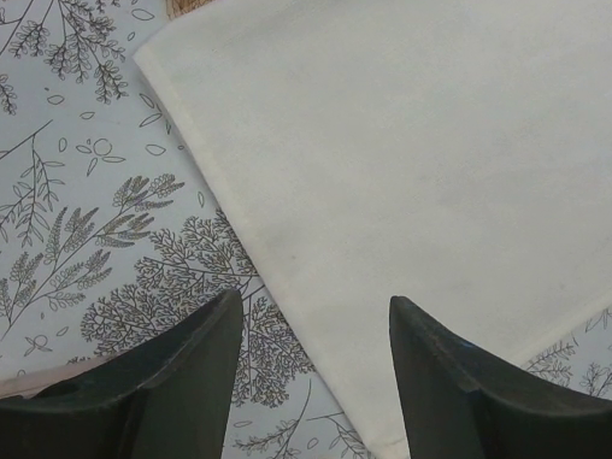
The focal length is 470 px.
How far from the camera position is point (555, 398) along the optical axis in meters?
0.068

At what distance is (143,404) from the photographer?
7.0cm

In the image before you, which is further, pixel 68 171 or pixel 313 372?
pixel 313 372

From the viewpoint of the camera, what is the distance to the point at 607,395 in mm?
271

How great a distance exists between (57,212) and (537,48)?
0.854 feet

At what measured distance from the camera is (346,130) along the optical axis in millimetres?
242

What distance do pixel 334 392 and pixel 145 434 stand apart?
190mm

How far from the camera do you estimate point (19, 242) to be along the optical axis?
223 millimetres

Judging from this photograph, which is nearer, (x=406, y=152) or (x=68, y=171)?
(x=68, y=171)

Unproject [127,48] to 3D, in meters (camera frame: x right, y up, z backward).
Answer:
(-0.084, 0.085, -0.226)

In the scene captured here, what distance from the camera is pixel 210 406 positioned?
0.111 meters

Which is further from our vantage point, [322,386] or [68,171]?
[322,386]

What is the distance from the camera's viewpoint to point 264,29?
0.234 meters

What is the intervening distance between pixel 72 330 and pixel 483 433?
0.215 metres

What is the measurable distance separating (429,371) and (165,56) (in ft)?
0.648

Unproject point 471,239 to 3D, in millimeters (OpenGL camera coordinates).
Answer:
(90, -5, -253)

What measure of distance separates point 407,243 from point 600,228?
0.381ft

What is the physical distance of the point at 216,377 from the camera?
11.6cm

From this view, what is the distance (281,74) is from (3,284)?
0.167 metres

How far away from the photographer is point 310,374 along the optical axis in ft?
0.806

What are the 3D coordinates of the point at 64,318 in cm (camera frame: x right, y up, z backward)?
(-11.6, -4.3, -22.7)
